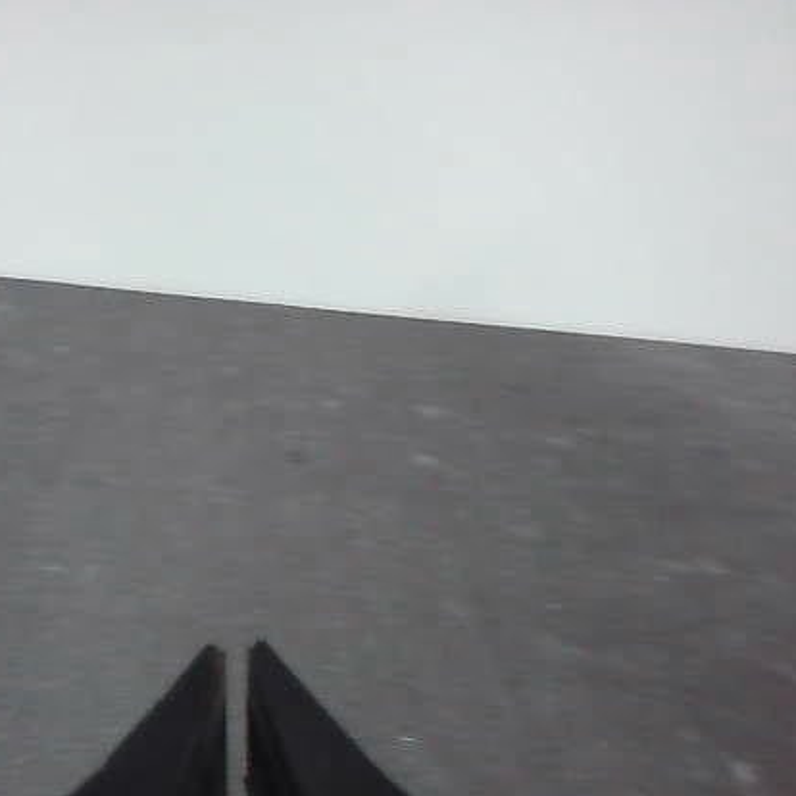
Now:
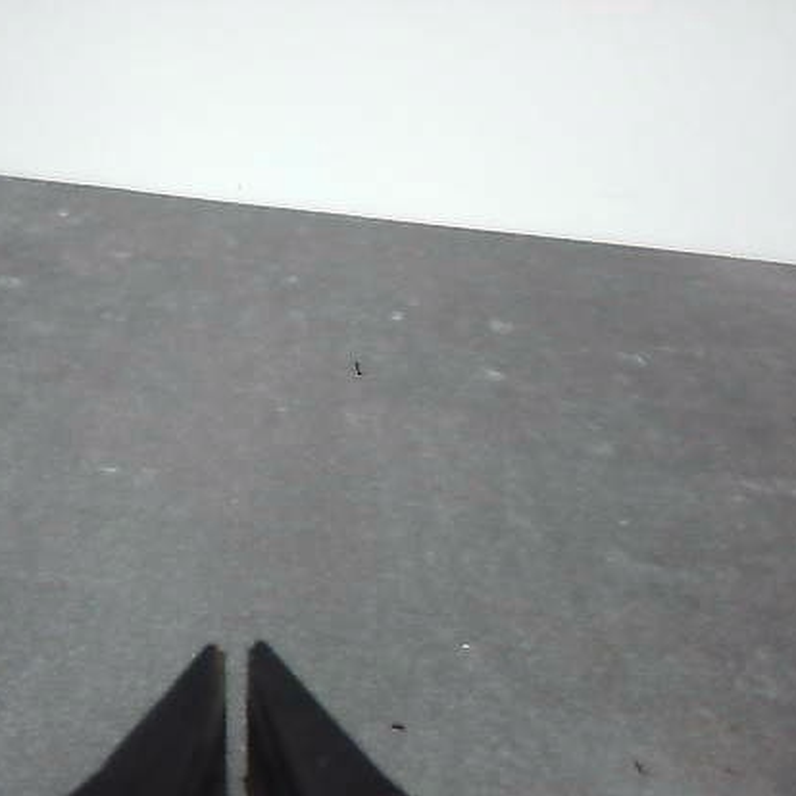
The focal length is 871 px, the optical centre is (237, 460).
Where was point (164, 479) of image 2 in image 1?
[106, 577]
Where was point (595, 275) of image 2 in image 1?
[518, 360]
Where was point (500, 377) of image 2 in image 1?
[432, 463]
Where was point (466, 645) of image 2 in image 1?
[405, 737]
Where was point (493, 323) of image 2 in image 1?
[424, 410]
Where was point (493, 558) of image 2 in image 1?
[430, 647]
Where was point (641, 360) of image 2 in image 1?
[564, 443]
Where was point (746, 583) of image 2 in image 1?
[671, 663]
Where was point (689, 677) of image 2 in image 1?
[621, 761]
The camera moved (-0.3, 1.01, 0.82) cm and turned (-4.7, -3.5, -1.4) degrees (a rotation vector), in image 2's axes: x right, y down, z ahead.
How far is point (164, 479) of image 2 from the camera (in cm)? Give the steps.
In image 1: (106, 577)
Lens distortion: small
Corrected for the turn = (106, 577) rotated by (4.7, 3.5, 1.4) degrees = (159, 502)
Shift in y = 502 − 479 = 23 px
Pixels from centre = 502 − 460 = 42 px
Depth = (focal length × move down − pixels from centre × move ahead) ÷ shift = (871 × 1.01 − 42 × 0.82) ÷ 23 = (879.71 − 34.44) ÷ 23 = 845.27 ÷ 23 = 36.8 cm
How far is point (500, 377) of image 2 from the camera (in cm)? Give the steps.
In image 1: (432, 463)
Lens distortion: small
Corrected for the turn = (432, 463) rotated by (4.7, 3.5, 1.4) degrees = (490, 396)
Shift in y = 396 − 377 = 19 px
Pixels from centre = 396 − 460 = -64 px
Depth = (focal length × move down − pixels from centre × move ahead) ÷ shift = (871 × 1.01 − (-64) × 0.82) ÷ 19 = (879.71 − (-52.48)) ÷ 19 = 932.19 ÷ 19 = 49.1 cm
